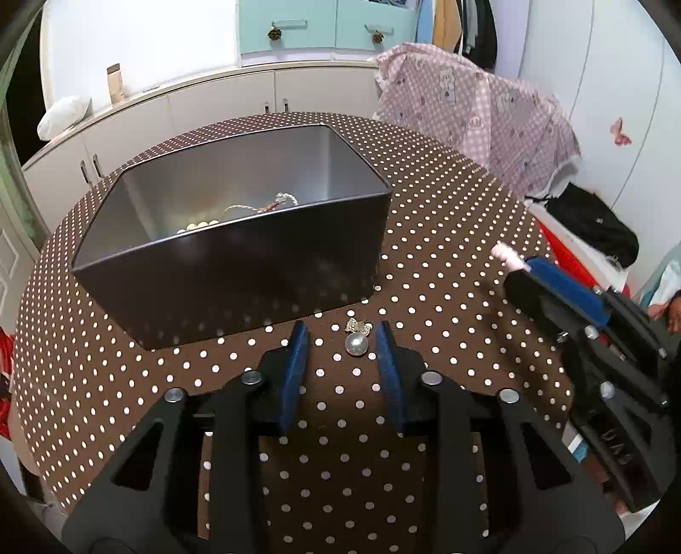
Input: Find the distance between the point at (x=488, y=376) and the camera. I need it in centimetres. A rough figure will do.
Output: It's 11 cm away.
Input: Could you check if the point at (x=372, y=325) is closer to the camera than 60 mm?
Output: nope
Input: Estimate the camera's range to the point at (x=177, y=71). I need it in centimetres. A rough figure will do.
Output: About 80 cm.
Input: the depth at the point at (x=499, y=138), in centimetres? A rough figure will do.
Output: About 66 cm from the camera.
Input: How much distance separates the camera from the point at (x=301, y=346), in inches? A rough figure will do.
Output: That's 4 in.
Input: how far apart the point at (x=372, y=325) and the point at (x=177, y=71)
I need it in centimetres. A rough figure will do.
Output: My estimate is 139 cm.
